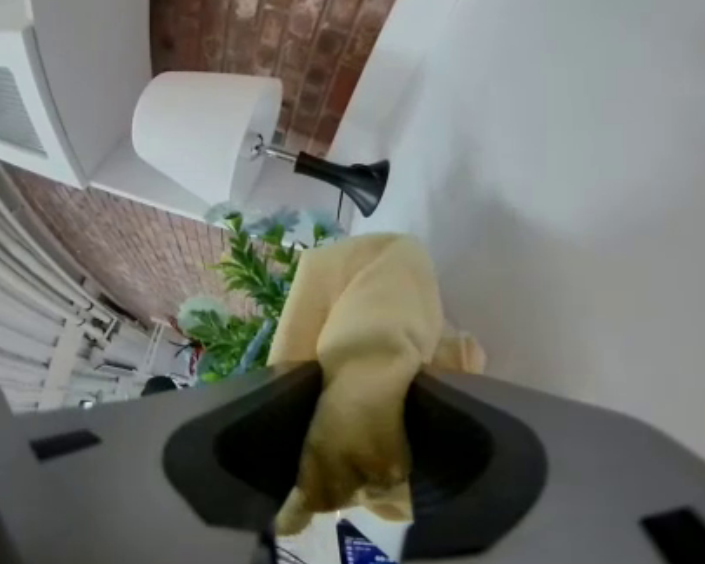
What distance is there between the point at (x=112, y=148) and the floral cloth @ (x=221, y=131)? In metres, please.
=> not in view
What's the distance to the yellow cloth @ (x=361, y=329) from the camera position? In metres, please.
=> 0.102
